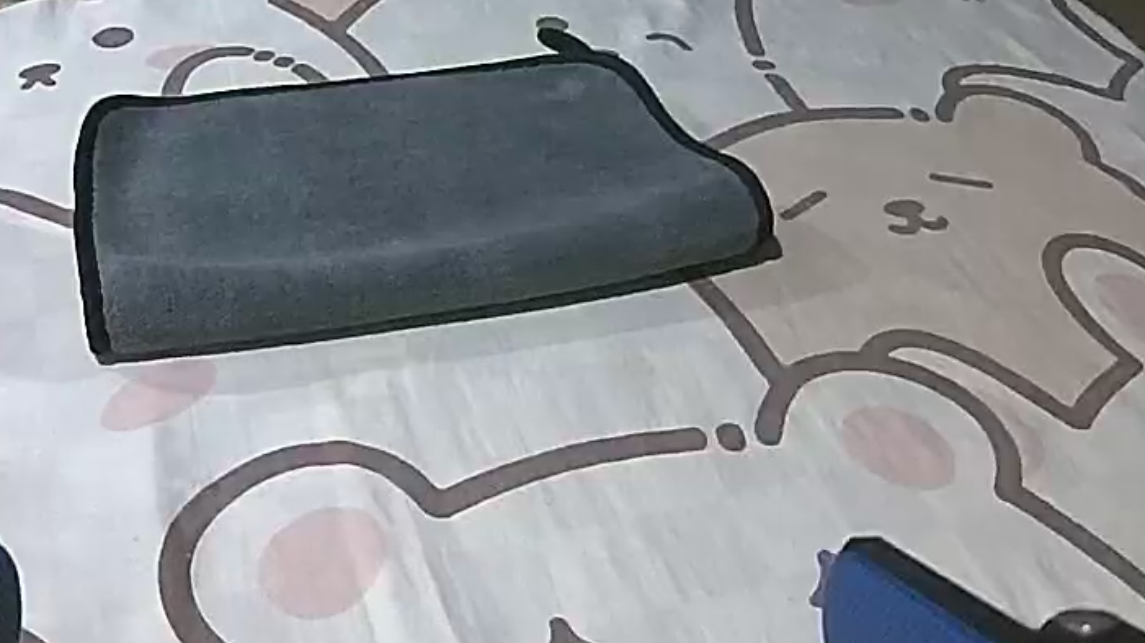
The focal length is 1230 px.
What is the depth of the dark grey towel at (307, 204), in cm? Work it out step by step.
Physical size ≈ 29.7 cm
Edges: (78, 239), (701, 146)
Size in pixels = √((701 - 78)² + (239 - 146)²) = 630 px
Depth = focal length × physical size / size in pixels = 1230 × 29.7 / 630 = 58.0 cm
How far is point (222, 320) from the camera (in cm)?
48.2
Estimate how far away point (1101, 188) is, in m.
0.60
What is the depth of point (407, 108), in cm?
62.8
